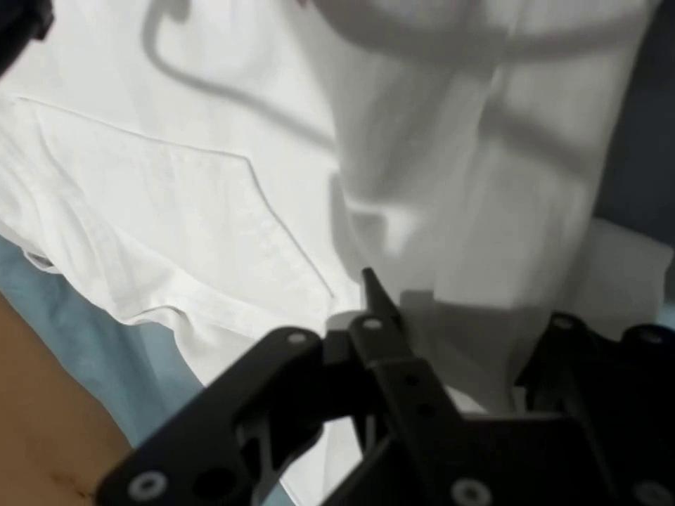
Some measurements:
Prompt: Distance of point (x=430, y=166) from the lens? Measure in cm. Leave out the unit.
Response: 15

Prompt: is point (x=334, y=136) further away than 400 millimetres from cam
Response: No.

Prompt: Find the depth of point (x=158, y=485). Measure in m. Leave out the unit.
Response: 0.08

